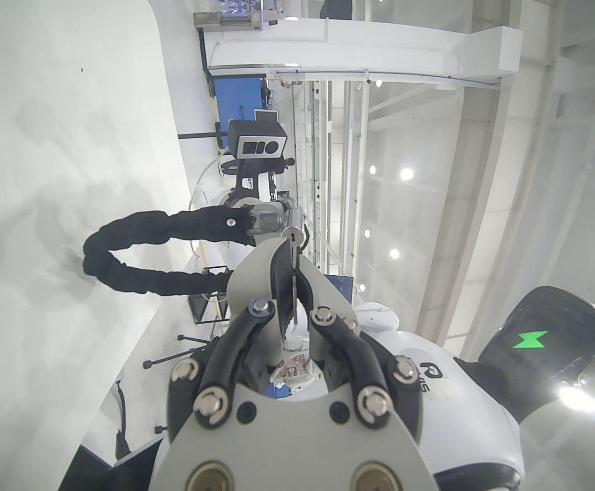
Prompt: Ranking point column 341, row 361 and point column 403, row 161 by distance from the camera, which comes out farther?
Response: point column 403, row 161

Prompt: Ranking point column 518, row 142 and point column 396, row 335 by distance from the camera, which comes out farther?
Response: point column 518, row 142

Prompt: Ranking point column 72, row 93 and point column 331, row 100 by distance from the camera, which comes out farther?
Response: point column 331, row 100

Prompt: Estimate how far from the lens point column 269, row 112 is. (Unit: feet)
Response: 7.4

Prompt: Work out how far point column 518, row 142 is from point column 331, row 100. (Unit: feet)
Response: 12.4

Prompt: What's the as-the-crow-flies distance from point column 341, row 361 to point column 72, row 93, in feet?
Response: 1.3

